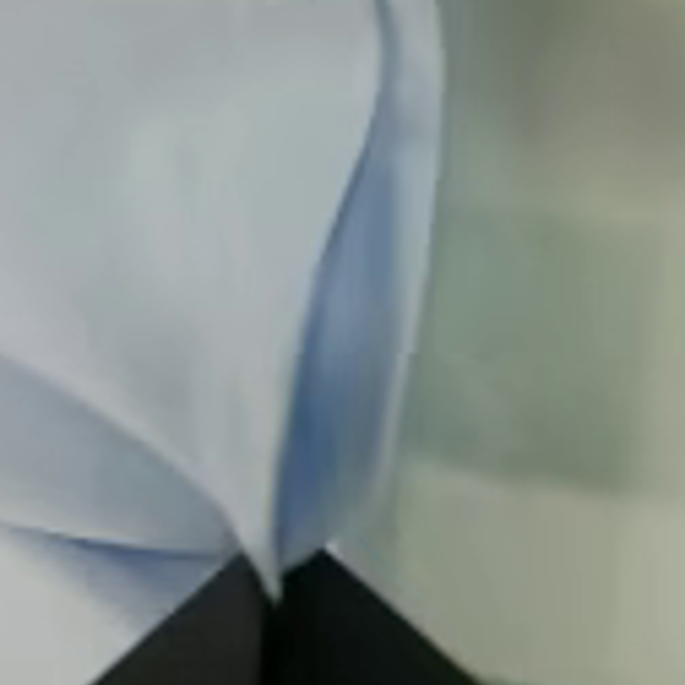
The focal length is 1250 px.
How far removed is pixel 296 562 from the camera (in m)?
0.184

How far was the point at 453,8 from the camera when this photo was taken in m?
0.167

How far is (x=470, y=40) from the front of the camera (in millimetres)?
169

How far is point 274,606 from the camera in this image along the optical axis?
173 mm

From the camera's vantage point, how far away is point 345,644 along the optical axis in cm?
15.2
